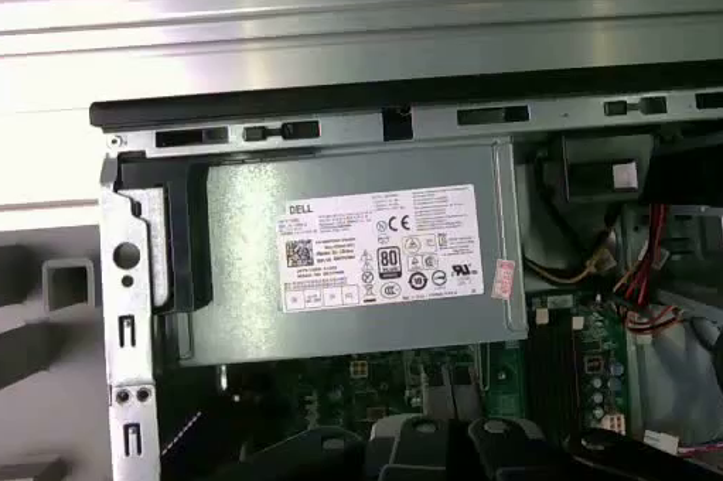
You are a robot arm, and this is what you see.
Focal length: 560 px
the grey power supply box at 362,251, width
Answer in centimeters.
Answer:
Close to 7.7 centimeters.
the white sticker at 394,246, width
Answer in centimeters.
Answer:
Close to 4.2 centimeters.
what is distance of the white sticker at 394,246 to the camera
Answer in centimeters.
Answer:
It's about 21.6 centimeters away.
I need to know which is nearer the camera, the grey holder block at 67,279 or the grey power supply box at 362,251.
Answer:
The nearer one is the grey power supply box.
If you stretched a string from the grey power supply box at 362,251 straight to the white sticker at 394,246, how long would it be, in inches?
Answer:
Roughly 0.5 inches in a straight line.
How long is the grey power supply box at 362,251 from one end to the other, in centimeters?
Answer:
It's 11.8 centimeters long.
